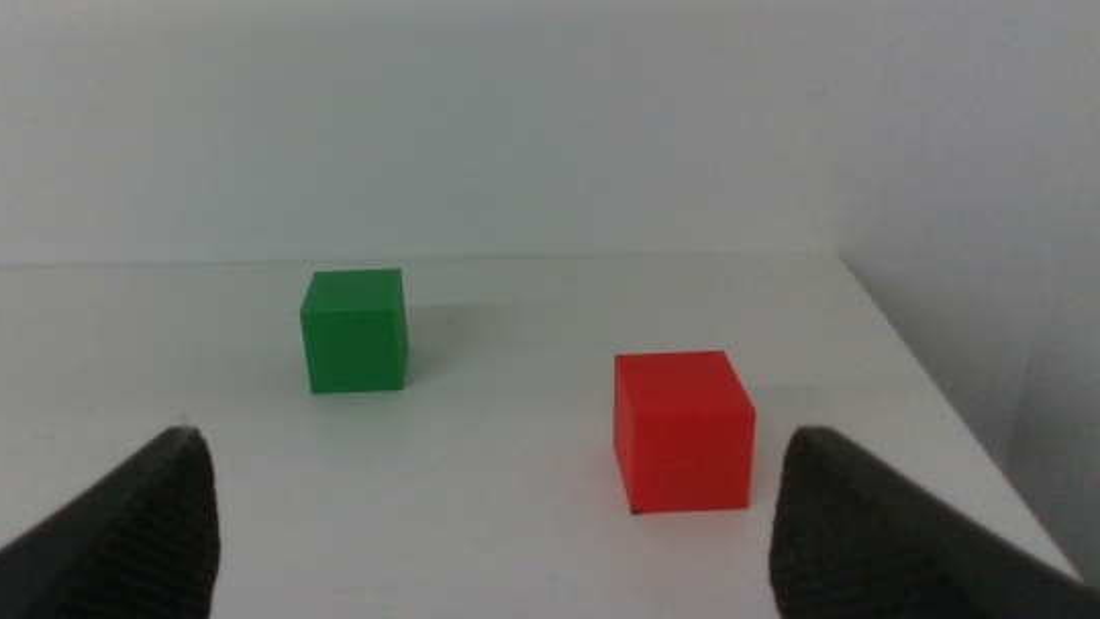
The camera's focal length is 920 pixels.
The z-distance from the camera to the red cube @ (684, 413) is 37 cm.
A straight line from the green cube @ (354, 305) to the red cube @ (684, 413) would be 19 cm long.
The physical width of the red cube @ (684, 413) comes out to 6 cm.
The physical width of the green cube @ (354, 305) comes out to 5 cm.
